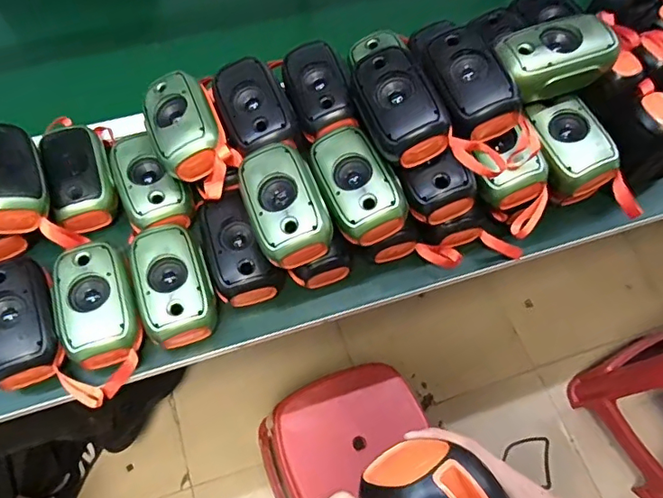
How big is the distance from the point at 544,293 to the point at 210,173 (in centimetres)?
135.8

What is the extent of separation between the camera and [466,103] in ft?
2.31

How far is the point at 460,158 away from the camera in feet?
2.15

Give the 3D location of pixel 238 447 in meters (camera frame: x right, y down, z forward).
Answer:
(-0.254, 0.542, 1.369)

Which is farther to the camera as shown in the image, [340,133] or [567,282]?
[567,282]

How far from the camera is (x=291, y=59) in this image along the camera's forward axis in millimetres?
758

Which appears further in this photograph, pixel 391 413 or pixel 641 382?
pixel 641 382

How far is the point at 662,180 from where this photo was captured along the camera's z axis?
0.91m

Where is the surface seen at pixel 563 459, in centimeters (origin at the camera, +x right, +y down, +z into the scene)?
(66.5, 60.5, 147.5)

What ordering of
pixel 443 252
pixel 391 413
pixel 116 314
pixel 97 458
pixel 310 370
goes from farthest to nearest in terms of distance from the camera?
pixel 310 370 → pixel 97 458 → pixel 391 413 → pixel 443 252 → pixel 116 314

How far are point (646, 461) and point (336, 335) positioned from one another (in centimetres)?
89.6

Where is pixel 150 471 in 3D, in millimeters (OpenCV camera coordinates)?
(-469, 575, 1291)

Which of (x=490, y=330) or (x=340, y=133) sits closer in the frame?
(x=340, y=133)

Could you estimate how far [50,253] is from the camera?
0.73 m

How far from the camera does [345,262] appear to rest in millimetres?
716

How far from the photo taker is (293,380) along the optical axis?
4.731ft

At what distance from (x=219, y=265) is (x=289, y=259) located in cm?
9.9

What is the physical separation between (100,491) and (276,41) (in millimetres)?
1297

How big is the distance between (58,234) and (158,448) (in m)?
0.85

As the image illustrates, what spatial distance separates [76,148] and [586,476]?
154.7cm

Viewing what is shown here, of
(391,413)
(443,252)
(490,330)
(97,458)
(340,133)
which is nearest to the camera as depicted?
(340,133)

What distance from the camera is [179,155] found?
681mm

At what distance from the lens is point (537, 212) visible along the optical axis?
0.73 meters
